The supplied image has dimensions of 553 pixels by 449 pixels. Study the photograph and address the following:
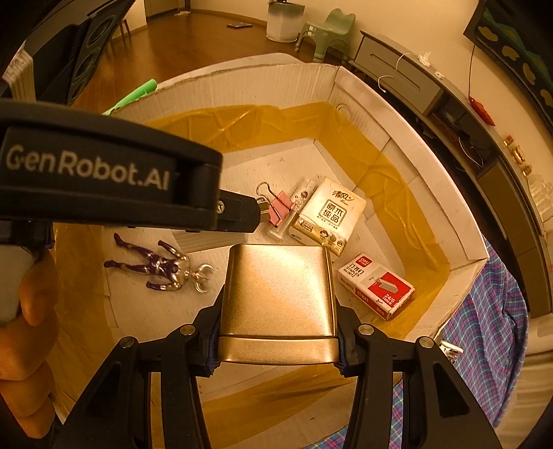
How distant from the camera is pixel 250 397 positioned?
0.12m

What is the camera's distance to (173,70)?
1.08 m

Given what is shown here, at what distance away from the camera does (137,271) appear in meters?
0.17

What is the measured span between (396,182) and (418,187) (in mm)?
25

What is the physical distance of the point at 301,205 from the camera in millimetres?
218

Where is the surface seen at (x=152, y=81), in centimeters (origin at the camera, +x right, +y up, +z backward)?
(-19.0, 23.5, -22.1)

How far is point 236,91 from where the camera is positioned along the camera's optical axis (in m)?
0.15

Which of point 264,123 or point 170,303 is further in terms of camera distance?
point 264,123

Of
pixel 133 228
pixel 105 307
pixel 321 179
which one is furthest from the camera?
pixel 321 179

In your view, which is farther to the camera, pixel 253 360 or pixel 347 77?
pixel 347 77

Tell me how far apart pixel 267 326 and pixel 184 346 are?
0.104 feet

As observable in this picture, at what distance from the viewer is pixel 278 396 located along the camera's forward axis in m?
0.11

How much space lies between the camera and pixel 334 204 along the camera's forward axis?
0.673 feet

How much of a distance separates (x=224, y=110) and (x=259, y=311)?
0.559ft

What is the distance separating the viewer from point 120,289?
6.76 inches

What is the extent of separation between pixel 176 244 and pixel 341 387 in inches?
7.43

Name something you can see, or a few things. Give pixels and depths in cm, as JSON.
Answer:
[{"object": "tissue pack", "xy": [328, 216], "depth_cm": 19.9}, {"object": "gold metal tin", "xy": [276, 286], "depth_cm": 8.1}]

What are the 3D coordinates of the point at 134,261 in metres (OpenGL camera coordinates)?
(-0.147, -0.028, -0.184)
